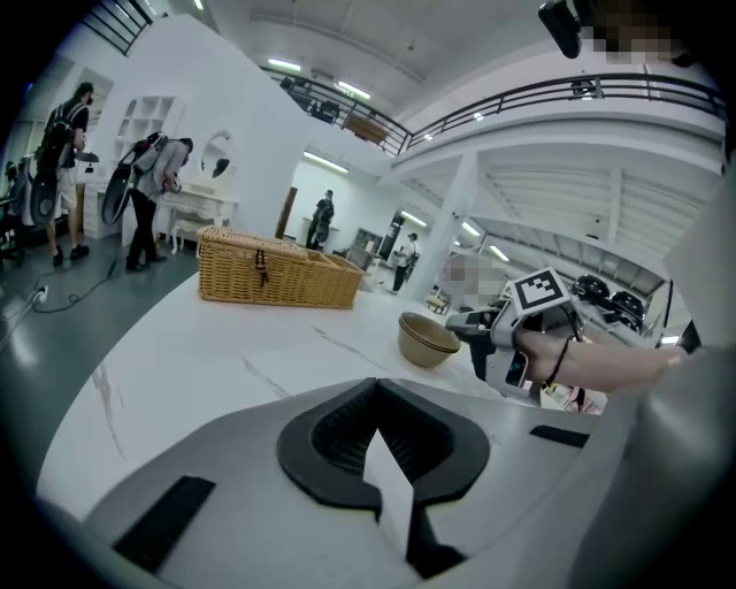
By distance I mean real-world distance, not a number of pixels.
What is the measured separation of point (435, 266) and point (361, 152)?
3.37m

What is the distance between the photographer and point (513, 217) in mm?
2856

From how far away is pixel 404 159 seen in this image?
9.991 ft

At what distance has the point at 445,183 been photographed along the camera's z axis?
326.9 cm

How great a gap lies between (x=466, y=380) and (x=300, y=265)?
1.185 feet

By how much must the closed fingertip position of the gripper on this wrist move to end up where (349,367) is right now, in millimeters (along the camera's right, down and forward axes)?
(-40, 43, 106)

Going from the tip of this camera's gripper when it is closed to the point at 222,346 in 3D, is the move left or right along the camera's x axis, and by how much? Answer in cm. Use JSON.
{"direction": "left", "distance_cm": 17.7}

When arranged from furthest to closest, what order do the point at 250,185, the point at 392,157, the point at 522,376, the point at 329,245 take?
the point at 329,245 → the point at 392,157 → the point at 250,185 → the point at 522,376

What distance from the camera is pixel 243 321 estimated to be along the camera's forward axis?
208 mm

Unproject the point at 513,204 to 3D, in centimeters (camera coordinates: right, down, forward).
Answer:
(264.3, -170.0, 255.1)

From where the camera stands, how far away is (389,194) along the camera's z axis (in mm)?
4906

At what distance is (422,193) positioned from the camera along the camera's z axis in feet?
13.32

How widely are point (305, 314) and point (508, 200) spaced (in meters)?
3.91

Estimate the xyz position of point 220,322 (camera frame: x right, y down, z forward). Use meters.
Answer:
(-0.201, 0.038, 0.184)

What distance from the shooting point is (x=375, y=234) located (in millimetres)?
5243

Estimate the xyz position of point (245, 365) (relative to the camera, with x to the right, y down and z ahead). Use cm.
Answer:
(-13.4, 7.5, 15.1)

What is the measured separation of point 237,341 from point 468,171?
2434mm

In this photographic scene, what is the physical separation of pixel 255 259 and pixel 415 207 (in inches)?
235.67

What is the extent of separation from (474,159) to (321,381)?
8.226ft

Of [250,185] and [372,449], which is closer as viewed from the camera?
[372,449]

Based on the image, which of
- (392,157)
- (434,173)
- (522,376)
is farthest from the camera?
(392,157)

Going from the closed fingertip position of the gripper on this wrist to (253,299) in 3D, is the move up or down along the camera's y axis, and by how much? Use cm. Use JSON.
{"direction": "up", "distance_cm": 4.4}

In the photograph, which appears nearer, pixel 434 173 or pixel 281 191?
pixel 281 191

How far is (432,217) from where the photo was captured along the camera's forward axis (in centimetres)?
525.9

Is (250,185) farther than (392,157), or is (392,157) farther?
(392,157)

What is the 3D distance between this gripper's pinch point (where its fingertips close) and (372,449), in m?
0.09

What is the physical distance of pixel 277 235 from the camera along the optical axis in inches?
131.57
